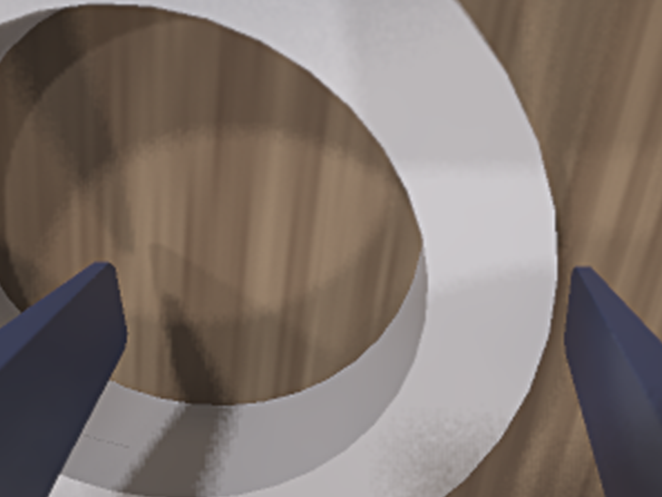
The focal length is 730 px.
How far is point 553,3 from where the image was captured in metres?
0.10

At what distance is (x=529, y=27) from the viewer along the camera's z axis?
0.11 m

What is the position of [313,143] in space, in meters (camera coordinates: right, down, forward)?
(-0.003, -0.017, 0.118)

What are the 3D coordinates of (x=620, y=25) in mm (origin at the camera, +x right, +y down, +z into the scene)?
(43, -33, 105)

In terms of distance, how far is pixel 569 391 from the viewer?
0.439 feet

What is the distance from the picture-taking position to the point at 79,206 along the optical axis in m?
0.13

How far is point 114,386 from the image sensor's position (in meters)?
0.14

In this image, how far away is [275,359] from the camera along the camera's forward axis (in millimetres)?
136

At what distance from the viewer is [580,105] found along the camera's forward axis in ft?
0.36

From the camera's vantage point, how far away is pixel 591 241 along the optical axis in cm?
12.1

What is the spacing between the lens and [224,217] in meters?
0.12
